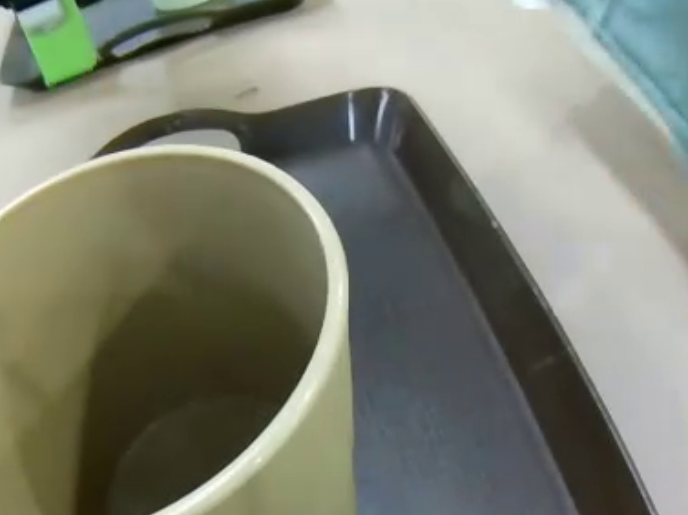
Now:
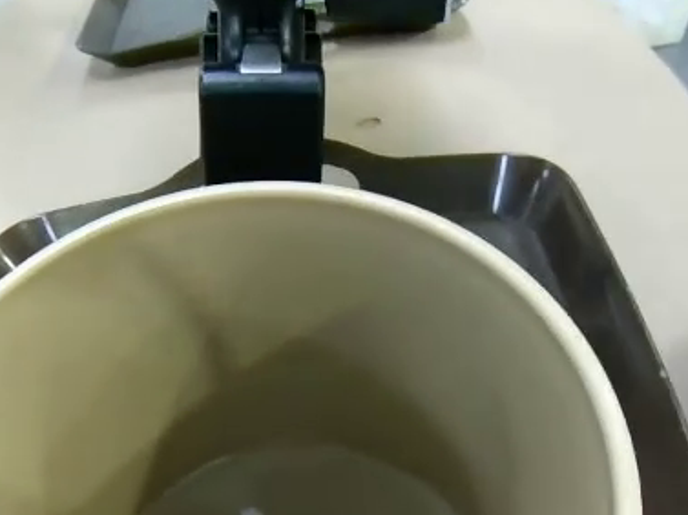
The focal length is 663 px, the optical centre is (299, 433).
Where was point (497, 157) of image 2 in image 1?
[346, 94]
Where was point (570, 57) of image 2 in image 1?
[422, 2]
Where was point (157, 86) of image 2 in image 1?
[75, 100]
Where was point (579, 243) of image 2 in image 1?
[421, 144]
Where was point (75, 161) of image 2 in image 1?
[10, 174]
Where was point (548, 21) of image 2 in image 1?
out of view
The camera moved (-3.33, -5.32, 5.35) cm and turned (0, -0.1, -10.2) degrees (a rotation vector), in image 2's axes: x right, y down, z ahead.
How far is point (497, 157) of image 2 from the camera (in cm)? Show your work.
Same point in image 1: (346, 94)
Lens distortion: too large to triangulate
Depth ≈ 28.9 cm
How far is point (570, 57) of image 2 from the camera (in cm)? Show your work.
Same point in image 1: (422, 2)
Lens distortion: too large to triangulate
Depth ≈ 38.3 cm
